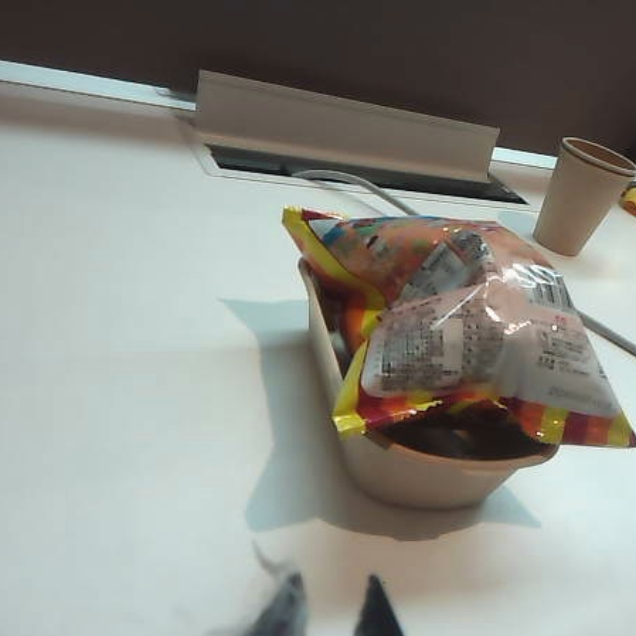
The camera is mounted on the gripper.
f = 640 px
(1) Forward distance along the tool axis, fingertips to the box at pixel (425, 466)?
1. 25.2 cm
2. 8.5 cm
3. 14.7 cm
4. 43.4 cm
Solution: 3. 14.7 cm
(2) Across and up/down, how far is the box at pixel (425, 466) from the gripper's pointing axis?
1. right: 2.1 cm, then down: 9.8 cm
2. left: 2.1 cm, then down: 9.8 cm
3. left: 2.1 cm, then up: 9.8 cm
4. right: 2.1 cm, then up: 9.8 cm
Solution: 1. right: 2.1 cm, then down: 9.8 cm
